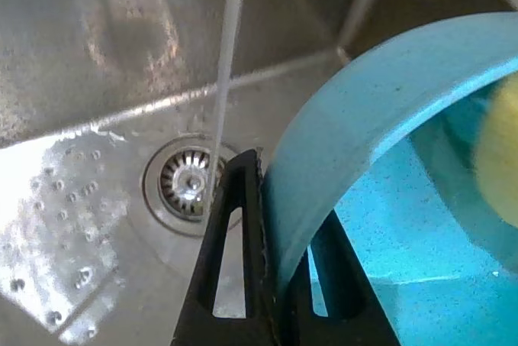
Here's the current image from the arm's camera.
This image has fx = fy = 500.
Input: how wide would u say the drain at x=177, y=169 is
Output: I'd estimate 2.6 in.
